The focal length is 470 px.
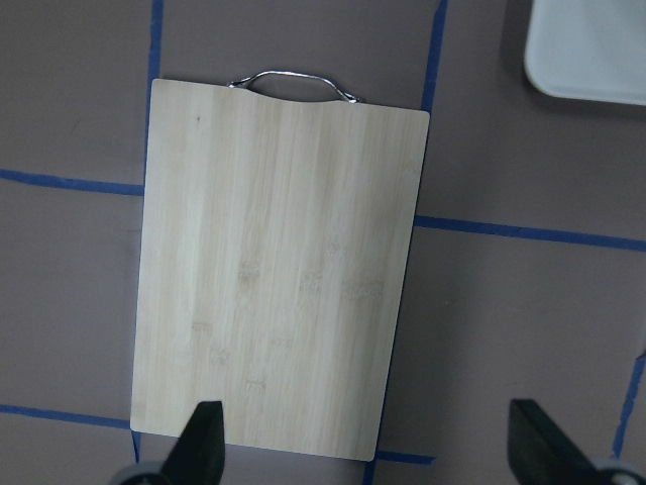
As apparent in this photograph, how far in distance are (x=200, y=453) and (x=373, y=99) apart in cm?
34.7

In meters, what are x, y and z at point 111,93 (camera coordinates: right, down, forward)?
(-0.190, -0.134, 0.415)

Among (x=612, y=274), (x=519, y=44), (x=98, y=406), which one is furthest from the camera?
(x=98, y=406)

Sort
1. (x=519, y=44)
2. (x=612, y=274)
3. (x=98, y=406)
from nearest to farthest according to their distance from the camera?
(x=519, y=44) → (x=612, y=274) → (x=98, y=406)

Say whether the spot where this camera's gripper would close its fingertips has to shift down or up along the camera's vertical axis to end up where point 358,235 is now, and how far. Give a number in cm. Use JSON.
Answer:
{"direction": "up", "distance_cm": 6.5}

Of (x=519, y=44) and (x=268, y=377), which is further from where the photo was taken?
(x=268, y=377)

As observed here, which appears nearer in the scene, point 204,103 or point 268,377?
point 204,103

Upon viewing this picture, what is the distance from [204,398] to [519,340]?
306mm

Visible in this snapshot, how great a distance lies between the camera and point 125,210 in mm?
433

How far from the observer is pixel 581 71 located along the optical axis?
394 mm

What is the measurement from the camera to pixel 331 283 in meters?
0.431

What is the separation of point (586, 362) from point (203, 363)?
0.364 meters

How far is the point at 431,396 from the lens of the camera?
0.455 meters

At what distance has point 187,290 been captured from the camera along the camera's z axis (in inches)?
17.18

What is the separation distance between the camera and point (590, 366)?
0.443m

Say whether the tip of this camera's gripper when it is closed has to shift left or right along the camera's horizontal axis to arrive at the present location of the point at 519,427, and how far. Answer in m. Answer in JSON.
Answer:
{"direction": "right", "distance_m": 0.044}

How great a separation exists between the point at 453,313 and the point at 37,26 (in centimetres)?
45.3

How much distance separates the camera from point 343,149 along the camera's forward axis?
41.0cm

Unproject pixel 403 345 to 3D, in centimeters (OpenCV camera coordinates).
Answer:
(7.4, 9.6, 44.7)

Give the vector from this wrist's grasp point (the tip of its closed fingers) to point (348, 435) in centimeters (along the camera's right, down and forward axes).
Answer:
(1.0, 12.9, 29.6)

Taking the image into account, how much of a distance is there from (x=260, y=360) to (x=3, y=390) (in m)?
0.267

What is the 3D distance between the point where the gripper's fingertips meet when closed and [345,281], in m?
0.271

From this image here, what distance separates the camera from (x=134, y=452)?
476 mm

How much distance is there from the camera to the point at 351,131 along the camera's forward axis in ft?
1.337

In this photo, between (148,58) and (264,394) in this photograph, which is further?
(264,394)

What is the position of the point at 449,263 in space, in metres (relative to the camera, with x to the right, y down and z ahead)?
(0.114, 0.017, 0.432)

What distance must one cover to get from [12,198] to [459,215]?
413mm
